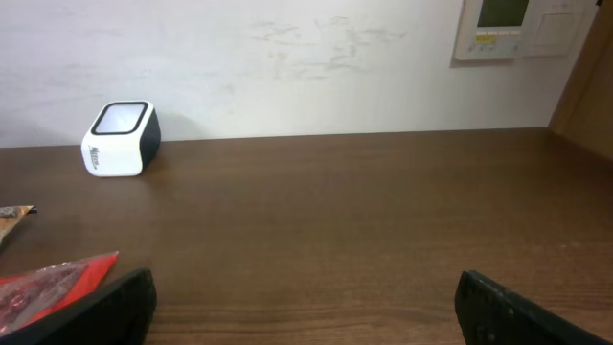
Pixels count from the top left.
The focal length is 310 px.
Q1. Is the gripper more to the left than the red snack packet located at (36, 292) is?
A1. nope

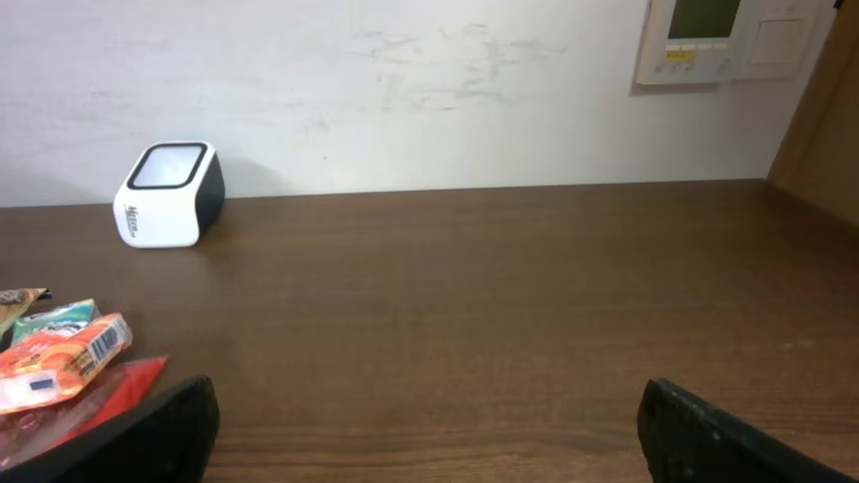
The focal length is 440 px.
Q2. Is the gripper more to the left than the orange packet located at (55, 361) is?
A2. nope

